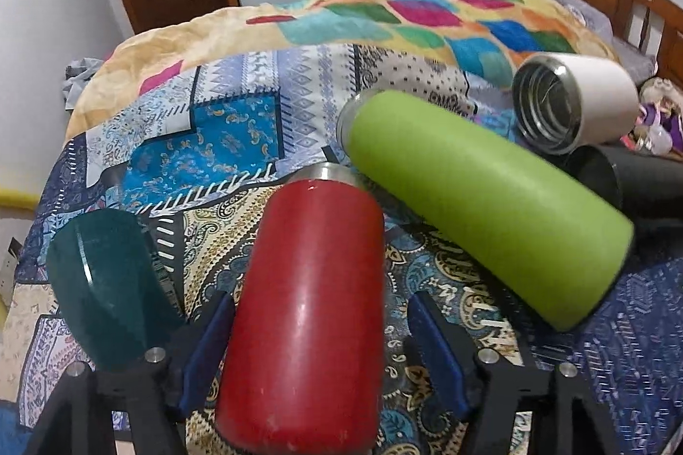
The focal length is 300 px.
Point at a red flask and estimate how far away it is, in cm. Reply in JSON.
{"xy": [300, 390], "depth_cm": 7.7}
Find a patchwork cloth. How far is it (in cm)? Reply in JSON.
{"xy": [206, 211], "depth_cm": 20.8}
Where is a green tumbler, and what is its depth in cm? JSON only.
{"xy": [551, 239], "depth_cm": 9.5}
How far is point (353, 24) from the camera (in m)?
0.424
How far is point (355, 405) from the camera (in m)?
0.079
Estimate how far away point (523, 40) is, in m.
0.487
